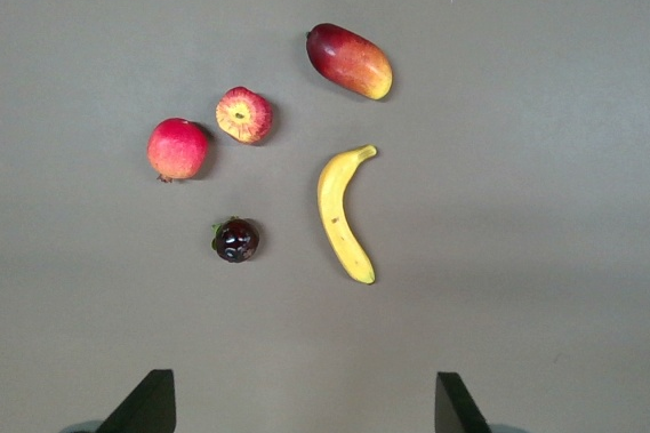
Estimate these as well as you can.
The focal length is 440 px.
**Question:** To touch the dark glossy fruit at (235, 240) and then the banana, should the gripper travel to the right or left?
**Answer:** right

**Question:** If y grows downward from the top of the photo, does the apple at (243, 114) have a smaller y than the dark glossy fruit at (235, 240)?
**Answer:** yes

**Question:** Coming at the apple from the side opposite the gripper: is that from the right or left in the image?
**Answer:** left

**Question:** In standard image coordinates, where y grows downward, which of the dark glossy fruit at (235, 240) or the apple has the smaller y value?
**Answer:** the apple

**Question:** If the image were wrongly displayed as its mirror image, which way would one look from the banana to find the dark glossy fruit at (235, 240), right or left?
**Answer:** right

